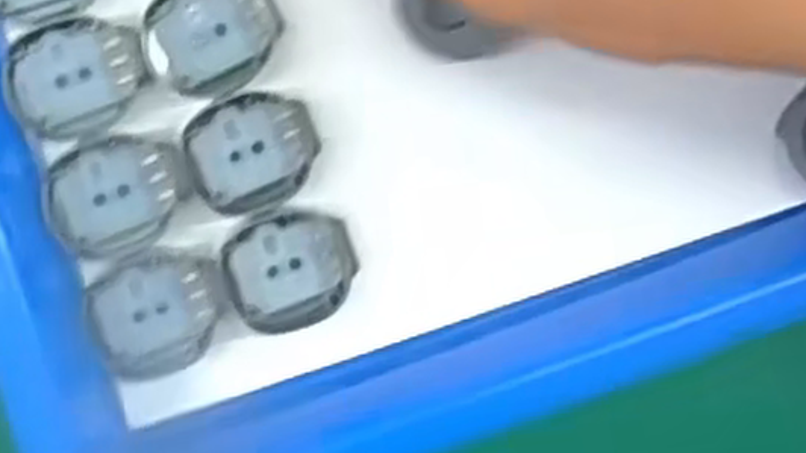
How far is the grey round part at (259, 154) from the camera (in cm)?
24.7
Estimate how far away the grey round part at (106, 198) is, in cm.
24.7
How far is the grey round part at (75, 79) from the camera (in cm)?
24.4
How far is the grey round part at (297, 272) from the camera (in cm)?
24.7
